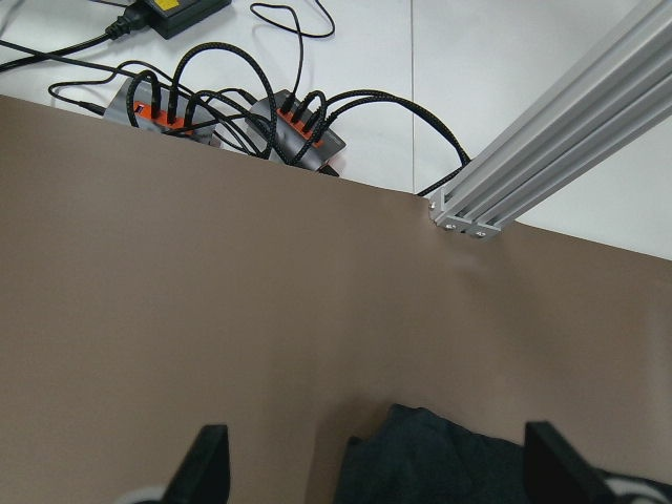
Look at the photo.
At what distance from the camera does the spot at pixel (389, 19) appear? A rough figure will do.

Close to 0.67 meters.

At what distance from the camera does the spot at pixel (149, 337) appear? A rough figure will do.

Close to 0.33 meters.

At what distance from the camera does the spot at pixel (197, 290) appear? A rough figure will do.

Close to 0.36 meters.

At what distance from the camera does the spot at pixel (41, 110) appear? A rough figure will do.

Close to 0.37 meters.

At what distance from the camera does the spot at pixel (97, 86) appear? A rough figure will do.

Close to 0.47 meters.

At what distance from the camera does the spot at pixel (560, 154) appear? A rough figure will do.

Close to 0.36 meters.

